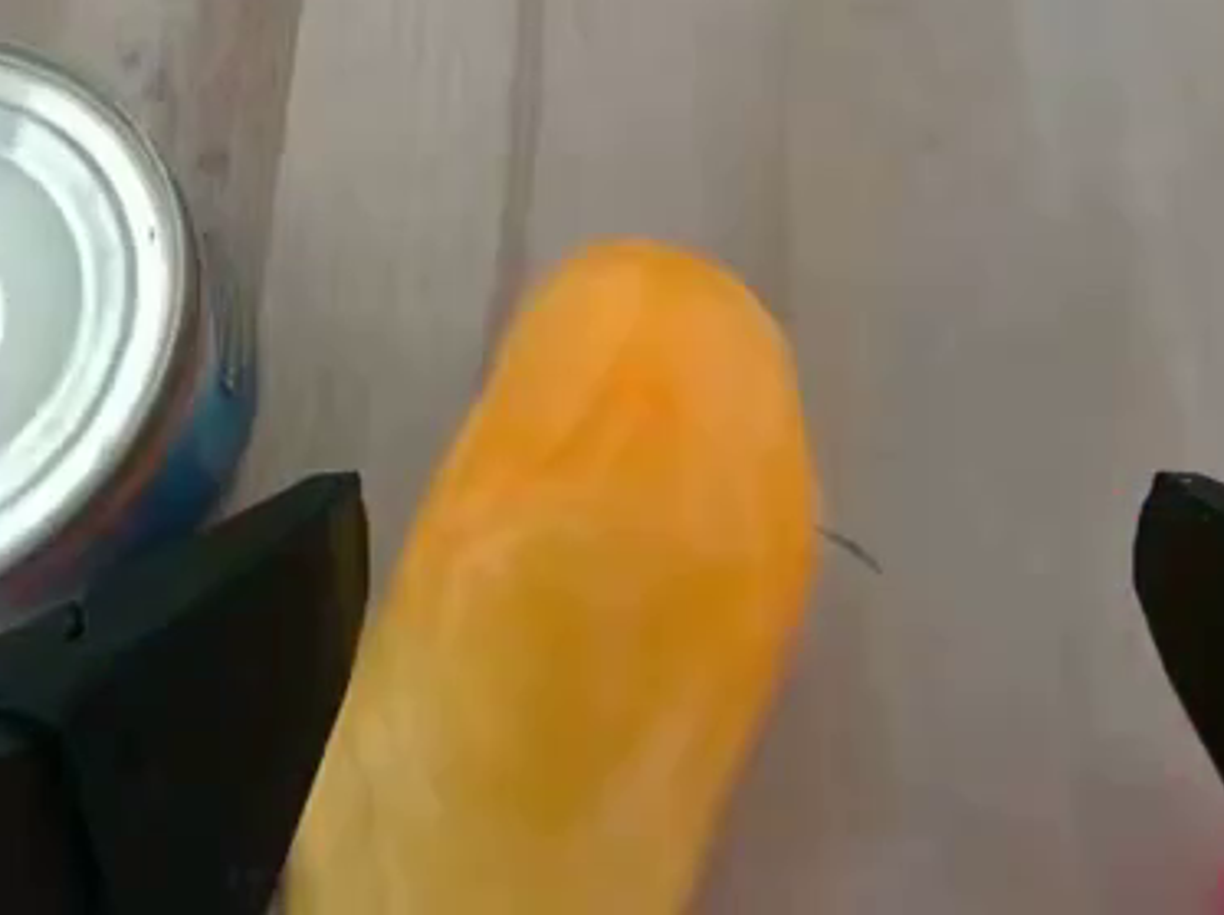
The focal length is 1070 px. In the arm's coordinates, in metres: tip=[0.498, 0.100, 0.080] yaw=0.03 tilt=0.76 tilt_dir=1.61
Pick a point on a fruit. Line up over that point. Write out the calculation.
Fruit: pixel (589, 552)
Where the gripper would land: (727, 570)
Error right in the picture ≈ -0.018 m
Error up in the picture ≈ 0.002 m
Picture right, in the arm's axes = (cos(yaw), sin(yaw)) = (cos(0.03), sin(0.03)) = (1.000, 0.030)
Picture up, in the arm's axes = (-sin(yaw), cos(yaw)) = (-0.030, 1.000)
Move = error right × picture right + error up × picture up = -0.018 × (1.000, 0.030) + 0.002 × (-0.030, 1.000) = (-0.018, 0.001) m
Goal = tip + move = (0.498, 0.100) + (-0.018, 0.001) = (0.480, 0.101) m
Length of the move = √((-0.018)² + 0.001²) = 0.018 m
Lined up already (within 0.02 m)? 0.018 < 0.02, so yes
